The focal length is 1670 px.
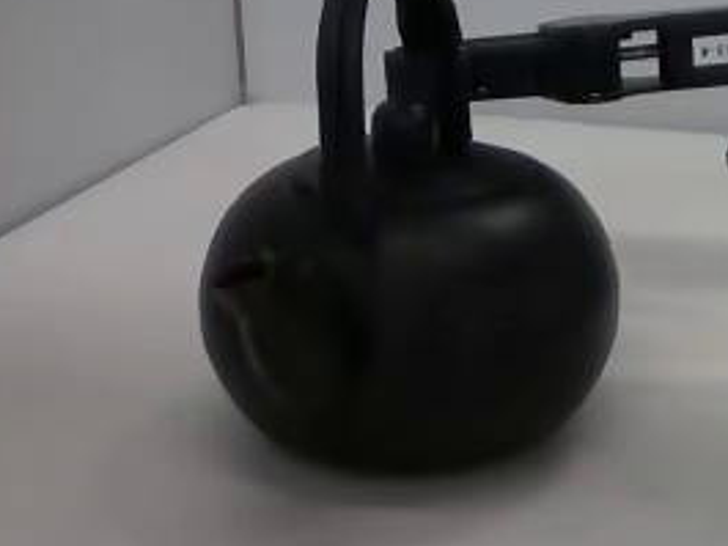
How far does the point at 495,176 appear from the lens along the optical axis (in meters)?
0.514

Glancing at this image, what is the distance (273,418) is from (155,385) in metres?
0.108

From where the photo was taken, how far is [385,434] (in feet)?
1.594

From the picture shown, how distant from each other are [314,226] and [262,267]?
0.063 ft

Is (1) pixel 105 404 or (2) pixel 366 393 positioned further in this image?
(1) pixel 105 404

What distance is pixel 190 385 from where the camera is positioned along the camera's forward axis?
595 mm

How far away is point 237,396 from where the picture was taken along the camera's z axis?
0.507m

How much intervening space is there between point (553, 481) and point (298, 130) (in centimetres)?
42.9

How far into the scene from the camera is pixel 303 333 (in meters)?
0.475

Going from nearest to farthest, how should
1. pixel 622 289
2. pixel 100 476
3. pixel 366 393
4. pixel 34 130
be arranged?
1. pixel 366 393
2. pixel 100 476
3. pixel 622 289
4. pixel 34 130

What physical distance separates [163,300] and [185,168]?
0.587 ft

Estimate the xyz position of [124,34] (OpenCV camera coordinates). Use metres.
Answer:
(-0.115, -0.116, 0.828)

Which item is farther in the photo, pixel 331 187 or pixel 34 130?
pixel 34 130

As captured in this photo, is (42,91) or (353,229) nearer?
(353,229)

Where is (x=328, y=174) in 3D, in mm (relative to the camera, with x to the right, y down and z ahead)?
(-10, -28, 482)

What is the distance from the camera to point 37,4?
2.484 ft

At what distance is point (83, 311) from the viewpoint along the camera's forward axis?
0.664 meters

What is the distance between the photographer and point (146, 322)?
65.3 centimetres

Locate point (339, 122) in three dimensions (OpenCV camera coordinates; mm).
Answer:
(-7, -43, 474)

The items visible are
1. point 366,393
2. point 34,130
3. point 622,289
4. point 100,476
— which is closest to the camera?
point 366,393

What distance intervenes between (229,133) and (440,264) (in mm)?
442

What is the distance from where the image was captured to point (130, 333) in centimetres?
64.1

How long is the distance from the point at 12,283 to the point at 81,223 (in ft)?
0.253
